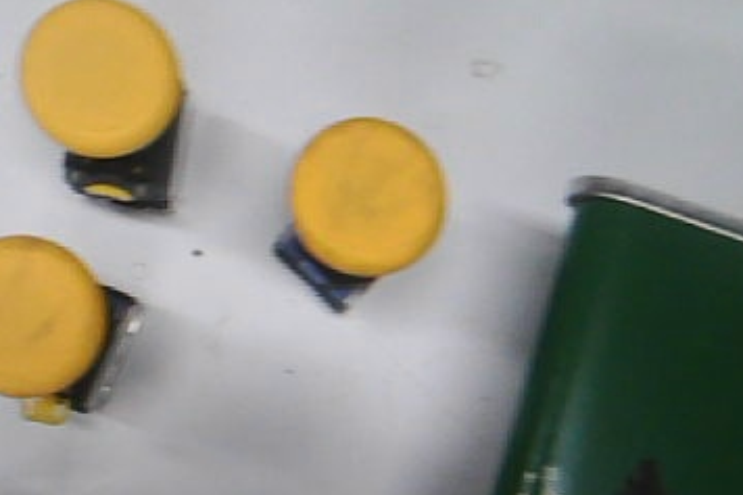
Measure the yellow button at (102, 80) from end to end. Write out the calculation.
Real size ≈ 3.8 cm
Endpoints: (65, 4), (136, 148)
Apparent size = √((136 - 65)² + (148 - 4)²) = 161 px
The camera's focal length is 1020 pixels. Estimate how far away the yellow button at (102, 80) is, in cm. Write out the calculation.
Depth = focal length · real size / apparent size = 1020 · 3.8 / 161 = 24.1 cm
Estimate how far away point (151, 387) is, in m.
0.312
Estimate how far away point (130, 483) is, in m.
0.309
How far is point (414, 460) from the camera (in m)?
0.312
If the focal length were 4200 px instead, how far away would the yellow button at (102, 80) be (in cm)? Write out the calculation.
Depth = focal length · real size / apparent size = 4200 · 3.8 / 161 = 99.1 cm
